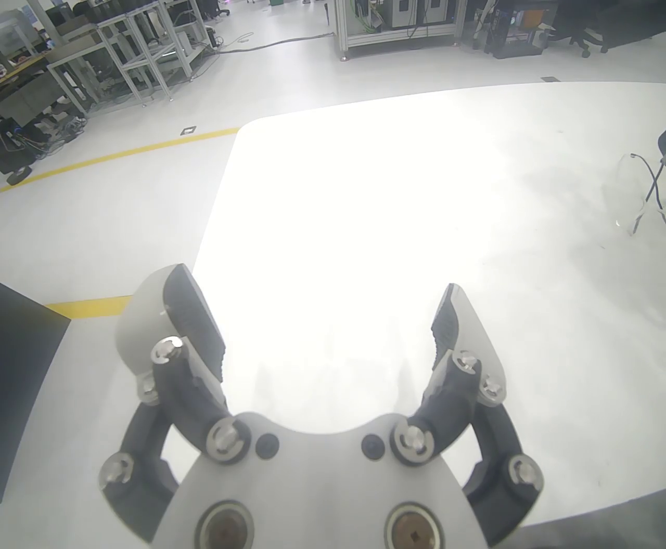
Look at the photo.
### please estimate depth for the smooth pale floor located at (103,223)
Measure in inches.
62.6 inches.

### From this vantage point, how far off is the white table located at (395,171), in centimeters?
33.7 centimeters.

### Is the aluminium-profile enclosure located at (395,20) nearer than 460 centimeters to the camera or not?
Yes.

